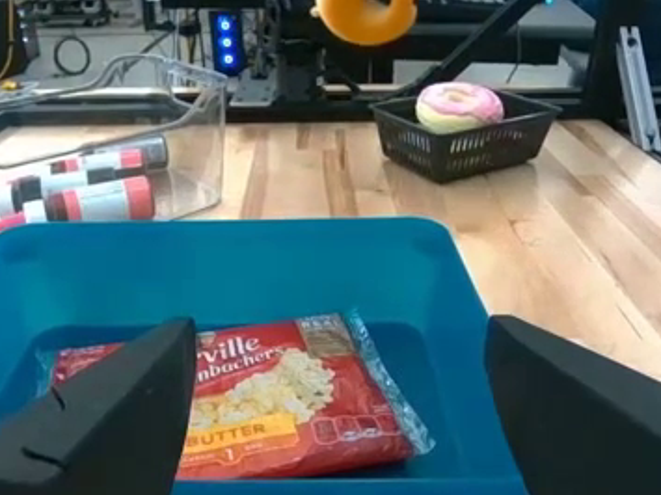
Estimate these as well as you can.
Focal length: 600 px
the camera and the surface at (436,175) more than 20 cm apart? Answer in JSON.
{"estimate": true}
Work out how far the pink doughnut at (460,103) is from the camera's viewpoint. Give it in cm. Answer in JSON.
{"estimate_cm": 57.7}
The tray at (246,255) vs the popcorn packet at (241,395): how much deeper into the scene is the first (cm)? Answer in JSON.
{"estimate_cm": 6.0}
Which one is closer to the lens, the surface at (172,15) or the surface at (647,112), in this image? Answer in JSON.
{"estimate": "surface at (647,112)"}
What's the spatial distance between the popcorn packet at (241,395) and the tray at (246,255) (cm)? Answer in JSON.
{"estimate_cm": 8.9}
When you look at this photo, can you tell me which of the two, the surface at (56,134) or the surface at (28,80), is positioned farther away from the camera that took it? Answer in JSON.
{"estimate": "surface at (28,80)"}
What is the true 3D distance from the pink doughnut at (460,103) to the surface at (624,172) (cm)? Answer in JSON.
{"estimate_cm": 17.1}
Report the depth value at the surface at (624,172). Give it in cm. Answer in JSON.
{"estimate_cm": 59.2}
